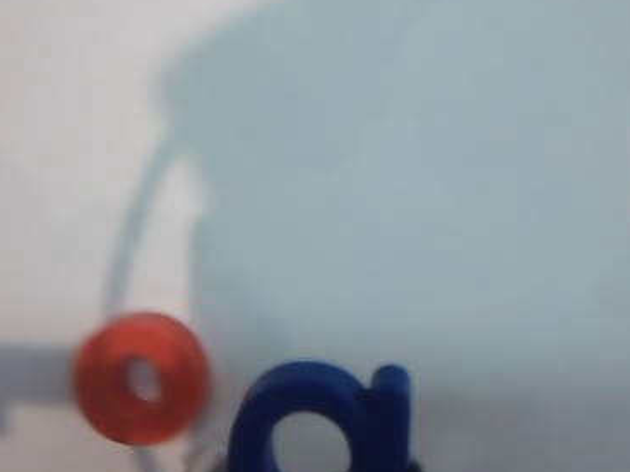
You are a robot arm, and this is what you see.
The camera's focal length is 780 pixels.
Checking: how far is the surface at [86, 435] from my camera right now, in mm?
It's about 160 mm away.
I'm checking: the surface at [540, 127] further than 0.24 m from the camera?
No
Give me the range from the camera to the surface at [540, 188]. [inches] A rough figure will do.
Its depth is about 5 in.
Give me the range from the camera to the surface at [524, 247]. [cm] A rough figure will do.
Roughly 13 cm.
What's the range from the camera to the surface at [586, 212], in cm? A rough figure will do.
Roughly 13 cm.
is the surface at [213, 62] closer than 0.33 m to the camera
Yes
